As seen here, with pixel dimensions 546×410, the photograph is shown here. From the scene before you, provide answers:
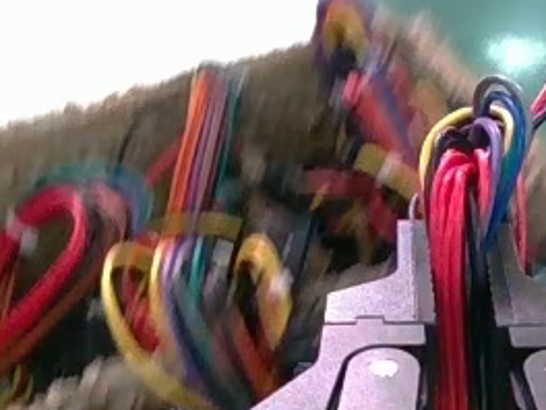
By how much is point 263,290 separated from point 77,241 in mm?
62

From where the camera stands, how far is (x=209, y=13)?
2.677 ft

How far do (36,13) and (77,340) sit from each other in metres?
0.58

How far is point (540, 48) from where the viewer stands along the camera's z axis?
6.096 ft

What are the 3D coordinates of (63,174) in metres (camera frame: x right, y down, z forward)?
(-0.070, -0.010, 0.322)

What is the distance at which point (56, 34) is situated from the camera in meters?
0.80

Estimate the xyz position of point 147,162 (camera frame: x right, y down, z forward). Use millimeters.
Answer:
(-44, -15, 336)

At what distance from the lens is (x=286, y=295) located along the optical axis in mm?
264

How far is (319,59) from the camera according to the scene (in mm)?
349

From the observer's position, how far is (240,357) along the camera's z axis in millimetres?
237

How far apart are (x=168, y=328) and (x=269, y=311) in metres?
0.04

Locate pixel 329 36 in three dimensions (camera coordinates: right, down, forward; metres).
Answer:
(0.022, -0.063, 0.341)

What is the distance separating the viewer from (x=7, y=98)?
0.74 meters

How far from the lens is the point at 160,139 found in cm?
33.6

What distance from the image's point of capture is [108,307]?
10.44 inches
